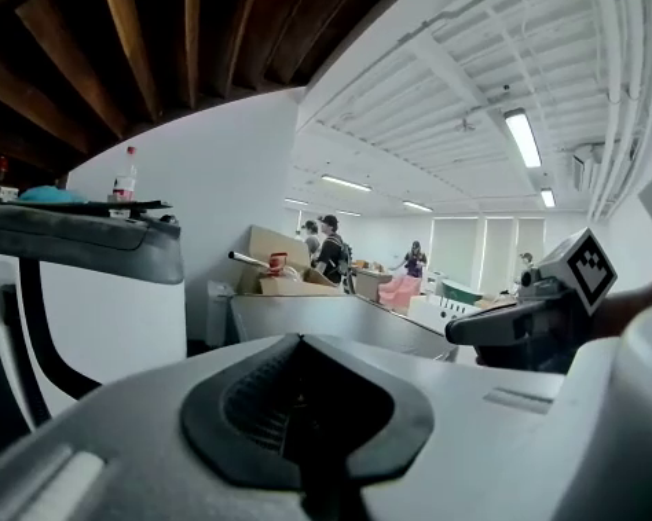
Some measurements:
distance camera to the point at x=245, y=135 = 146 cm
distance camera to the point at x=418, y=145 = 278 cm
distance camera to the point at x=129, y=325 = 27 cm
